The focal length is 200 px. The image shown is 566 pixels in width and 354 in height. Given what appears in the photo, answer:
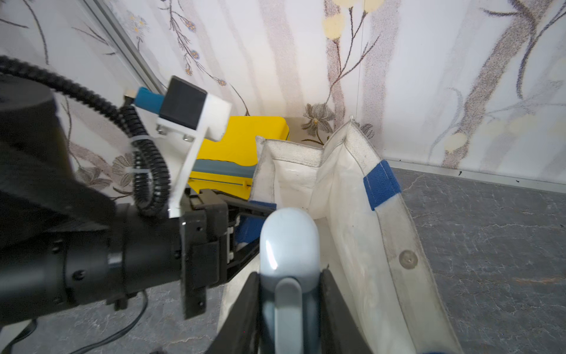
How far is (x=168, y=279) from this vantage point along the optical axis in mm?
137

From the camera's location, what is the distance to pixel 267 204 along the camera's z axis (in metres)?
0.20

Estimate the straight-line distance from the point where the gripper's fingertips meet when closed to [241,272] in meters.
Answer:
0.10

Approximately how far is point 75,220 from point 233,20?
43.2 centimetres

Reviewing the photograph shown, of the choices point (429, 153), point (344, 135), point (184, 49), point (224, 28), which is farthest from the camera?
point (184, 49)

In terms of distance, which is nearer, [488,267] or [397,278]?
[397,278]

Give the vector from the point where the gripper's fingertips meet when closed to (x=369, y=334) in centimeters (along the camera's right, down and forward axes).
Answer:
(7.8, 9.3, 9.4)

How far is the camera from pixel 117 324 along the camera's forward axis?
386 mm

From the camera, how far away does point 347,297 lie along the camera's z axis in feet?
0.76

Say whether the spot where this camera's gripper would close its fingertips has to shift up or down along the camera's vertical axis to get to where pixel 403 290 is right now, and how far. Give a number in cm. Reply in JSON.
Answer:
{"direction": "down", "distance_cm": 3.8}

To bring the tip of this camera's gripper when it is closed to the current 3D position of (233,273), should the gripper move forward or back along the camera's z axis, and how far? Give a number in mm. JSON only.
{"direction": "forward", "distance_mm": 68}

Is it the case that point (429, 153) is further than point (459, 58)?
Yes

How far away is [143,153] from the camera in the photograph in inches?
5.16

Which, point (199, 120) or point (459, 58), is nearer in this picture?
point (199, 120)

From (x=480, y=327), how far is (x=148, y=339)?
1.766 feet

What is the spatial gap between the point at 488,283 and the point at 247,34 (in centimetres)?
60.0

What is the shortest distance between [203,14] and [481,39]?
0.50m

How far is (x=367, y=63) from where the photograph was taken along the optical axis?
0.38m

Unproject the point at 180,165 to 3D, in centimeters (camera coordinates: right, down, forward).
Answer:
(-7.9, -0.4, 14.7)

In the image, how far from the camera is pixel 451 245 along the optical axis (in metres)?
0.35

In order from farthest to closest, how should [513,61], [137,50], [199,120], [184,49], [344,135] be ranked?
[137,50] → [184,49] → [513,61] → [344,135] → [199,120]

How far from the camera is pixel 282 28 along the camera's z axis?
387mm

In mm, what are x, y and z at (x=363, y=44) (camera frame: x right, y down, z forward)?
(139, -215, 358)

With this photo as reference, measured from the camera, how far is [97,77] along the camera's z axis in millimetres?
497

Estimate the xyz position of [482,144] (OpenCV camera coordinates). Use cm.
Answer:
(39.4, -5.3, 40.1)

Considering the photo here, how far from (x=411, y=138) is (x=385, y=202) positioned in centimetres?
32.5

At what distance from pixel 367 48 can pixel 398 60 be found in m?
0.06
